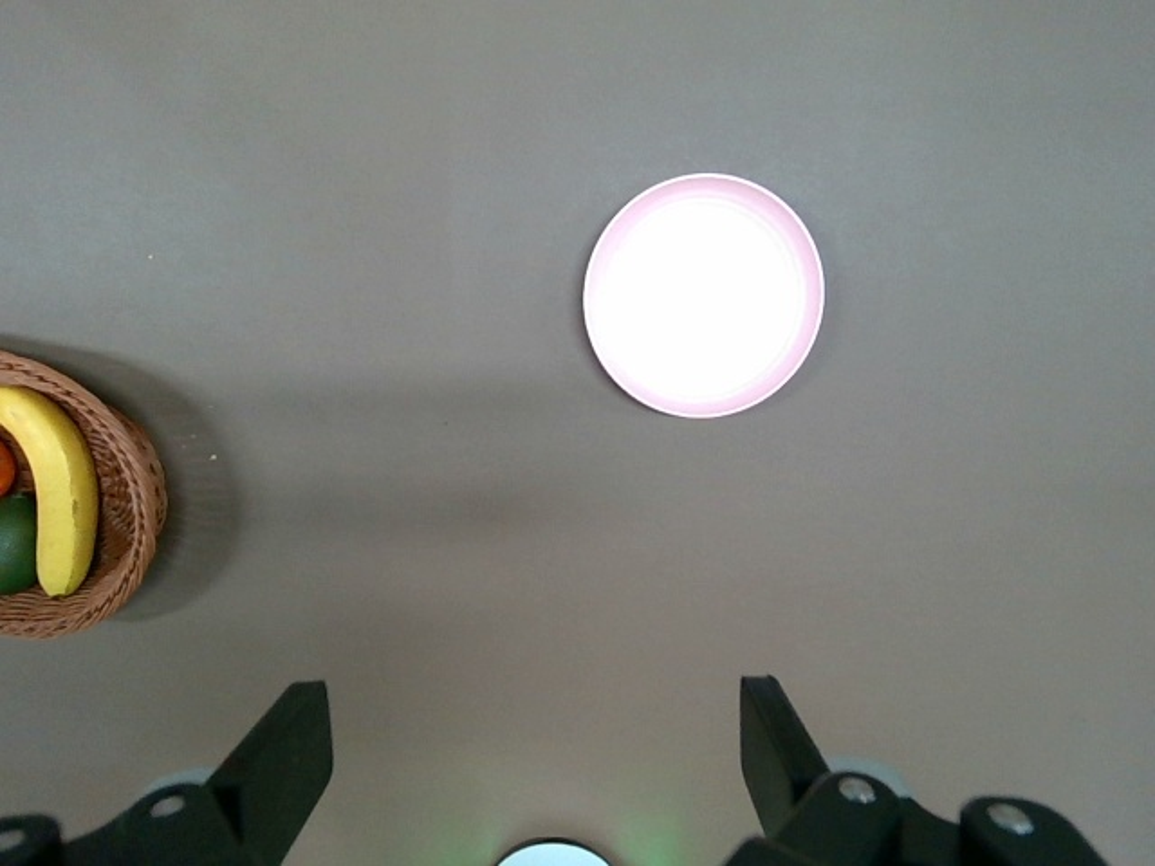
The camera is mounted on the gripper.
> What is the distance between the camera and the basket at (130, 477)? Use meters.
0.561 m.
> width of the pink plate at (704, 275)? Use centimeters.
19.7 cm.
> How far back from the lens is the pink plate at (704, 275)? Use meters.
0.583 m.
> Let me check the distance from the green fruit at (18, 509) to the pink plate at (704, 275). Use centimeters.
61.6 cm.
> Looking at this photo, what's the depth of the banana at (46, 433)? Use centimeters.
57.2 cm.
